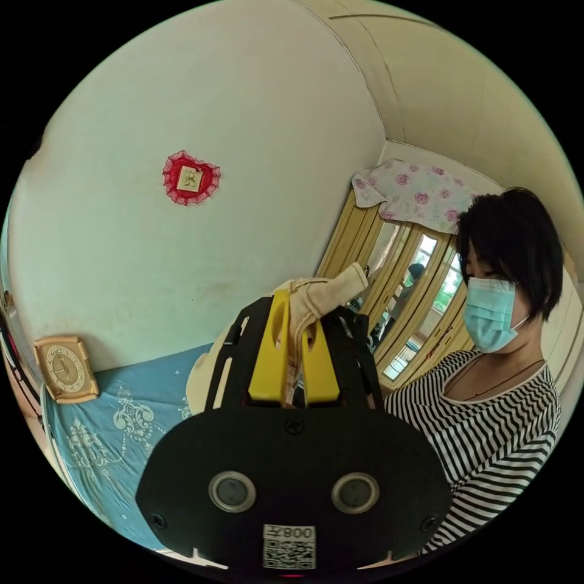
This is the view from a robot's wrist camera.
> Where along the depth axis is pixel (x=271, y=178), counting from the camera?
In this image, the depth of pixel (x=271, y=178) is roughly 39.1 inches.
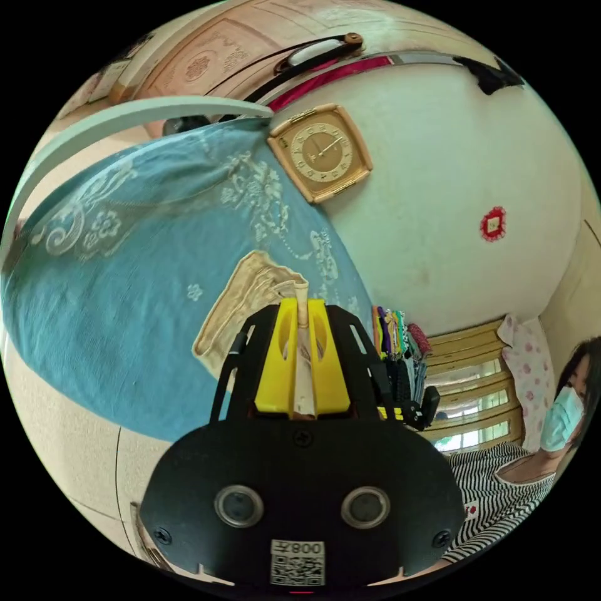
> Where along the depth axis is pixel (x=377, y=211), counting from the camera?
In this image, the depth of pixel (x=377, y=211) is roughly 31.8 inches.
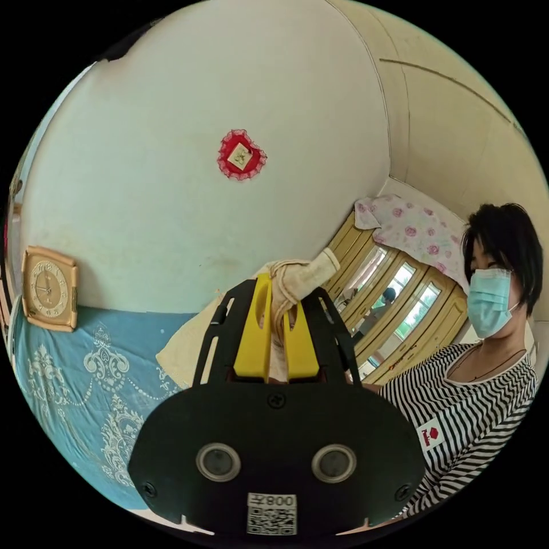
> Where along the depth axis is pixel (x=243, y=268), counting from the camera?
In this image, the depth of pixel (x=243, y=268) is roughly 52.2 inches.
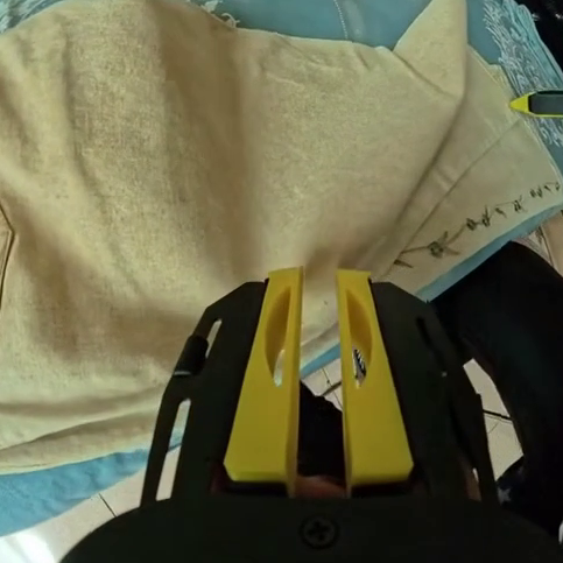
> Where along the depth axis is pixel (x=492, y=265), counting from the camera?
In this image, the depth of pixel (x=492, y=265) is roughly 13.1 inches.
